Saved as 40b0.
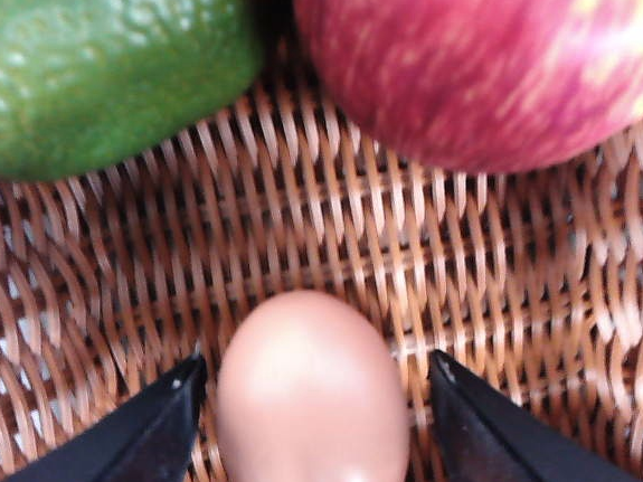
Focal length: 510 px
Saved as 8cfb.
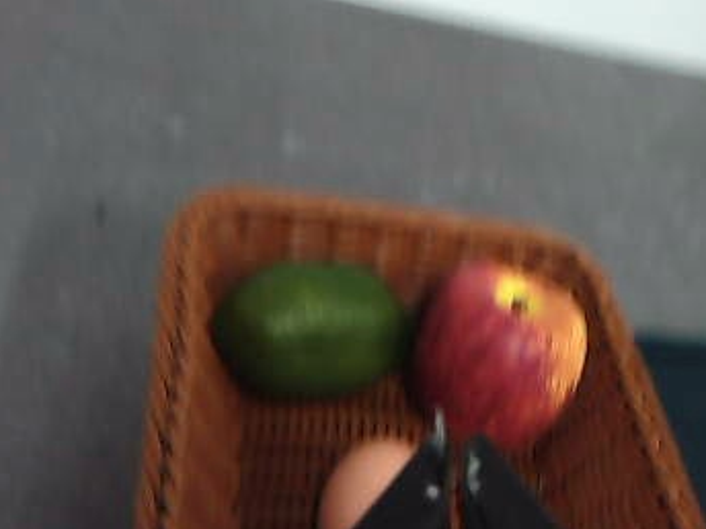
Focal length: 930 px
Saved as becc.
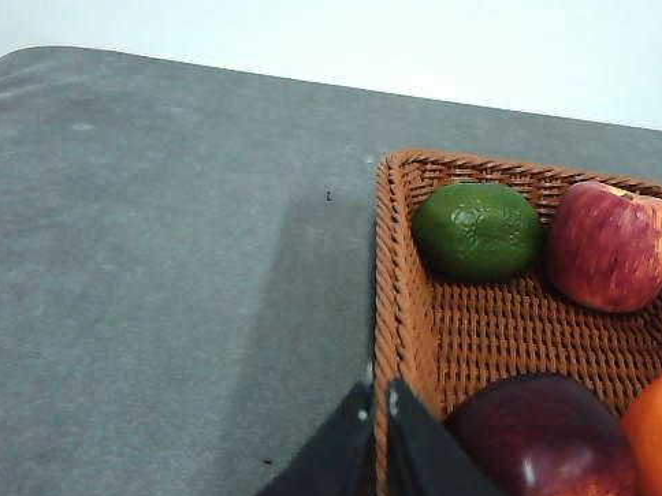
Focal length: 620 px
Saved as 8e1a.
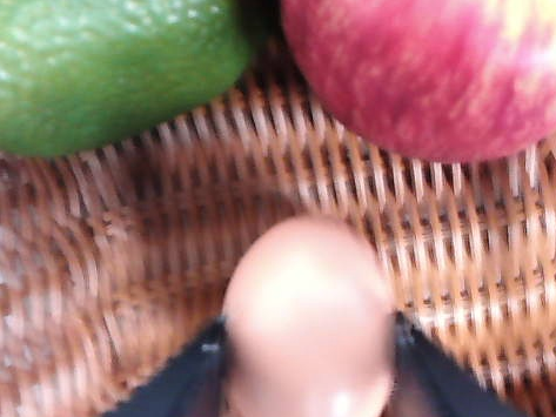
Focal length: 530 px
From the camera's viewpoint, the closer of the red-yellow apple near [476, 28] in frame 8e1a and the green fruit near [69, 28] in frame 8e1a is the red-yellow apple.
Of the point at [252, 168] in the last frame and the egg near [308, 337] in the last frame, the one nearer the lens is the egg near [308, 337] in the last frame.
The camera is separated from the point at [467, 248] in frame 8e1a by 0.143 m.
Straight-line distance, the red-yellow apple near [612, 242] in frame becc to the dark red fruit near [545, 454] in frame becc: 0.168 m.
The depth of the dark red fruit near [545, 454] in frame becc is 0.190 m.
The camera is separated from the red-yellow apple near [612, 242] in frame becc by 0.320 m.
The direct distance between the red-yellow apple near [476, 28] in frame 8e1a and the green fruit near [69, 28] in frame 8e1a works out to 0.068 m.
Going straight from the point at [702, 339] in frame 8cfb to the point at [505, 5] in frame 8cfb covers 0.339 m.
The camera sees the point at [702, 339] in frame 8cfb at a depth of 0.507 m.
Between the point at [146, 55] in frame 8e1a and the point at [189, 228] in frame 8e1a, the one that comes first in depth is the point at [146, 55] in frame 8e1a.
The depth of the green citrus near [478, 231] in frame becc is 0.344 m.
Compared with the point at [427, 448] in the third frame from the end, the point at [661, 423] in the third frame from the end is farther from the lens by 0.245 m.
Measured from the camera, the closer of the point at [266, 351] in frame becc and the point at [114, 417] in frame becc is the point at [114, 417] in frame becc.
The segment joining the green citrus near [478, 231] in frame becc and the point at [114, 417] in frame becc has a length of 0.204 m.
